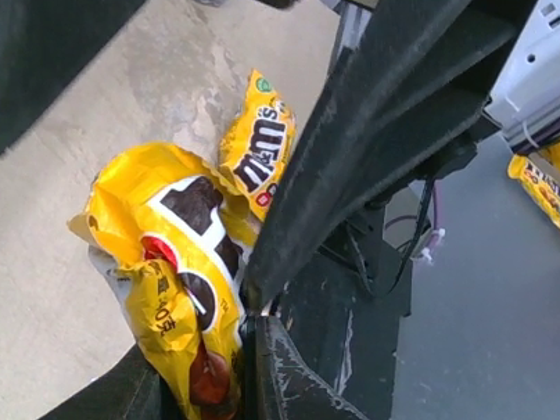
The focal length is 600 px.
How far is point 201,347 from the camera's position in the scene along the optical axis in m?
0.105

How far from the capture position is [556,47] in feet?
1.386

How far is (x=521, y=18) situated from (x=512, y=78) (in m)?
0.334

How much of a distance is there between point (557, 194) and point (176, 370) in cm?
77.9

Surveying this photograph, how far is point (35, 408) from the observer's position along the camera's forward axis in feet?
0.988

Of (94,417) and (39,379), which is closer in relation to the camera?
(94,417)

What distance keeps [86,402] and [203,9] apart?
0.520 metres

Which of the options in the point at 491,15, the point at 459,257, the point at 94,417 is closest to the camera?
the point at 94,417

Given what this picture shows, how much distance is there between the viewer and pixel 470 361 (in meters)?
0.533

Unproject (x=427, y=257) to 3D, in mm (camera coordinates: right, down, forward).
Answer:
(138, 45, 567)

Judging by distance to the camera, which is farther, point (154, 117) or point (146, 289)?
point (154, 117)

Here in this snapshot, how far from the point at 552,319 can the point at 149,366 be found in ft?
2.116

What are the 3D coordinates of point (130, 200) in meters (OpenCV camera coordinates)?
(-0.026, -0.002, 0.102)

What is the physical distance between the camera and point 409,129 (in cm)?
14.2

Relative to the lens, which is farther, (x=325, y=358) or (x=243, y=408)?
(x=325, y=358)

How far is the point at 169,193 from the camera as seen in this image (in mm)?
106

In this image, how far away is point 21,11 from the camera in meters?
0.119

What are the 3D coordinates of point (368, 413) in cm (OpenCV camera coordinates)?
(6.3, 14.7, 42.8)

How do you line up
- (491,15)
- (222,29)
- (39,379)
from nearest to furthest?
1. (491,15)
2. (39,379)
3. (222,29)

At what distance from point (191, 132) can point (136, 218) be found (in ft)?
1.238

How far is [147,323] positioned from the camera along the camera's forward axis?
0.324 feet

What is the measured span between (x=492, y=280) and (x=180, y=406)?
0.568 metres

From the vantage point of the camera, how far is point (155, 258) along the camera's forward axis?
0.101m
